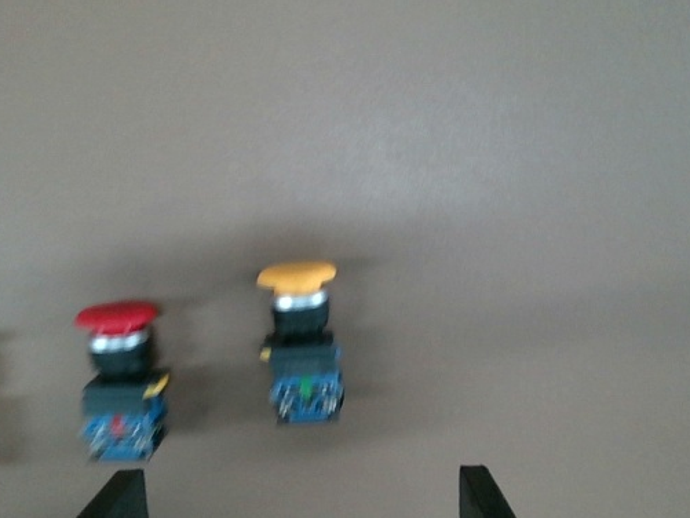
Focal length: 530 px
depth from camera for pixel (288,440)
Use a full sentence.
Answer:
Looking through the camera, pixel (288,440) is about 297 mm away.
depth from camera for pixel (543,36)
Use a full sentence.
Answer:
Looking through the camera, pixel (543,36) is about 281 mm away.
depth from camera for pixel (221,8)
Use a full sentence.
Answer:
Looking through the camera, pixel (221,8) is about 277 mm away.
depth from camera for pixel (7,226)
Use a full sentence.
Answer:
Looking through the camera, pixel (7,226) is about 284 mm away.
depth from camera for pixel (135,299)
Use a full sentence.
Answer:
Looking through the camera, pixel (135,299) is about 289 mm away.
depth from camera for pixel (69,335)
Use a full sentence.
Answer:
Looking through the camera, pixel (69,335) is about 289 mm away.
